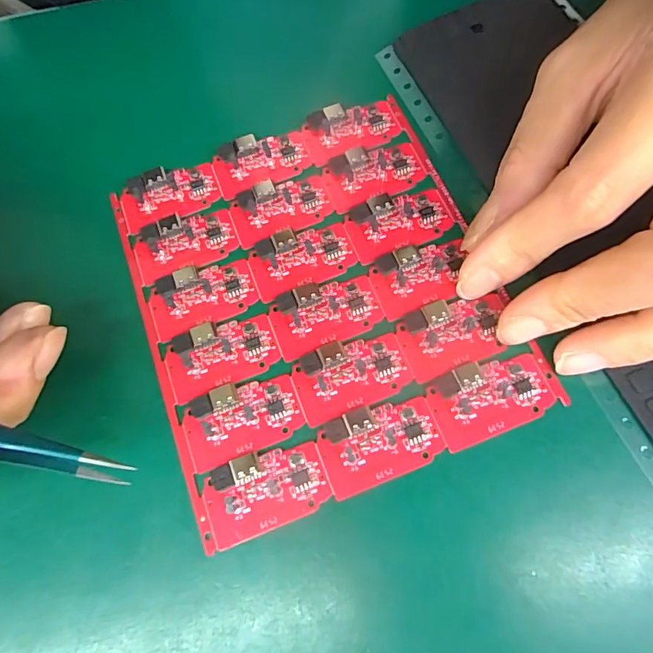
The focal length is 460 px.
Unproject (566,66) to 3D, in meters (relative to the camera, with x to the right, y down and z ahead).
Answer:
(0.071, -0.077, 0.135)

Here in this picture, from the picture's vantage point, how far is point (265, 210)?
0.166m

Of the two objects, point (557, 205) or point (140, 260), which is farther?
point (140, 260)

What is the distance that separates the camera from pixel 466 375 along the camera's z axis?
0.137 metres

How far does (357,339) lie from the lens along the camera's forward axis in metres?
0.147

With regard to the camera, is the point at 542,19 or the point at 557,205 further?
the point at 542,19

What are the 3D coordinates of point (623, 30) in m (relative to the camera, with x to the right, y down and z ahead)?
(0.082, -0.081, 0.125)

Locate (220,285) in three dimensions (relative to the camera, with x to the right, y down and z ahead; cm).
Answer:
(-3.6, -1.4, 15.7)

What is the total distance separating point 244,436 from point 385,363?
0.049 metres

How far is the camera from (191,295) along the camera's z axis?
0.157m

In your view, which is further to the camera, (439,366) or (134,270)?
(134,270)

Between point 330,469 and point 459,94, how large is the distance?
14.6 cm

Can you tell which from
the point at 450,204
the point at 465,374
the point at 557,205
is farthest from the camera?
the point at 450,204

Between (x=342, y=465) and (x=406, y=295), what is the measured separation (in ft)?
0.191

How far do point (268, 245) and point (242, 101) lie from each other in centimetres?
13.1

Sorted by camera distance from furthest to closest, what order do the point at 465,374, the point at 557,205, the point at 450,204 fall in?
the point at 450,204
the point at 465,374
the point at 557,205

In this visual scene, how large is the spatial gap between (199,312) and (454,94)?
0.126m

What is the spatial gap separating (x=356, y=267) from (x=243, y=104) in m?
0.147

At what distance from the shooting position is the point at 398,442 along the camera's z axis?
135 millimetres

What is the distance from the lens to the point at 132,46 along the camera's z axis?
23.8cm

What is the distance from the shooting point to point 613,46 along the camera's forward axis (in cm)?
12.8

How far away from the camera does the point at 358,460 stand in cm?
13.4

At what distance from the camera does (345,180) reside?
0.546 feet
